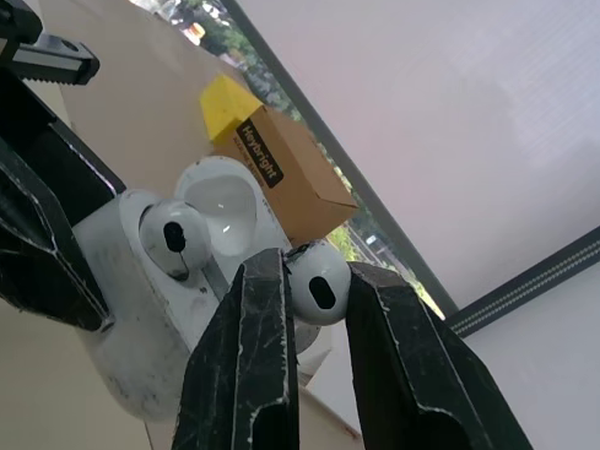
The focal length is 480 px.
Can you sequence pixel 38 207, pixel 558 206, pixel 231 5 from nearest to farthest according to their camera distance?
pixel 38 207, pixel 558 206, pixel 231 5

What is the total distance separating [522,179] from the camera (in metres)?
0.74

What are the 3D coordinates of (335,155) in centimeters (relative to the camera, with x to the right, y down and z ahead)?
(6.5, -12.8, 87.8)

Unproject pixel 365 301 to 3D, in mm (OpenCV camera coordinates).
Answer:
(11, 13, 82)

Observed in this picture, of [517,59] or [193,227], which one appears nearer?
[193,227]

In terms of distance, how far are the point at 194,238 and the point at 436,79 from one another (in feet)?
2.55

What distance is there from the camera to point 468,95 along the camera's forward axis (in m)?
0.78

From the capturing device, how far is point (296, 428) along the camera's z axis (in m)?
0.06

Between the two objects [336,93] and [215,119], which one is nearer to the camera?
[215,119]

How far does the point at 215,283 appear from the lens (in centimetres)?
12.2

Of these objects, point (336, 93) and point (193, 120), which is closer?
point (193, 120)

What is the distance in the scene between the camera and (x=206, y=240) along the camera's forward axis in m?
0.12

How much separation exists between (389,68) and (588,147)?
338mm

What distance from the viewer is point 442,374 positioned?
0.210 feet

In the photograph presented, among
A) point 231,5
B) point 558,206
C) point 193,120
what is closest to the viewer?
point 193,120

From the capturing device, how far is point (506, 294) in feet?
2.39

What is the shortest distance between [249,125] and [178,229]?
38.5cm

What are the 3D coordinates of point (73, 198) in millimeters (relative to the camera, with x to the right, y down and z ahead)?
(-61, -7, 126)

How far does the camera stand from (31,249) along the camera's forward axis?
101mm

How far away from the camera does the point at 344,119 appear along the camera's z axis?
0.87 meters

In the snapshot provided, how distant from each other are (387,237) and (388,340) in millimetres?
789

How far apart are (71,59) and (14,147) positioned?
1.80 inches

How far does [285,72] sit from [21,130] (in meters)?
0.85
